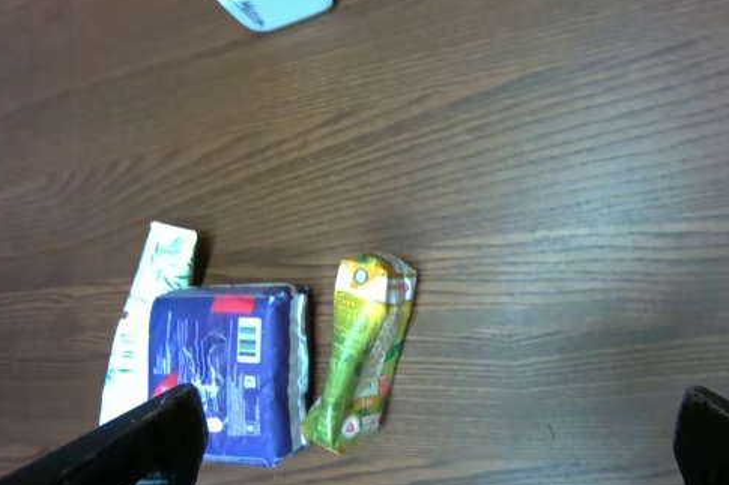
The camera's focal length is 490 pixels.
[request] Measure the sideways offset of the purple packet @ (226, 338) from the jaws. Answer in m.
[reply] left by 0.163 metres
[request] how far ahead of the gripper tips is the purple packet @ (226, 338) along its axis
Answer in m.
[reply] 0.231 metres
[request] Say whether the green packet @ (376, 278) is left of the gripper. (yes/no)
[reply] yes
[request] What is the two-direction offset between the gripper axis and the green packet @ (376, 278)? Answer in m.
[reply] left by 0.043 metres; down by 0.096 metres
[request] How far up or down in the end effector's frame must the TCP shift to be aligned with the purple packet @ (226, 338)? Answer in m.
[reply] down by 0.155 metres
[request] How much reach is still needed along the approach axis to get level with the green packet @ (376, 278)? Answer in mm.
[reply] 221 millimetres
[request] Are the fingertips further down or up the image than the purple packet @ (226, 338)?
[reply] down
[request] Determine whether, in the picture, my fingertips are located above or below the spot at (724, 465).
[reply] above
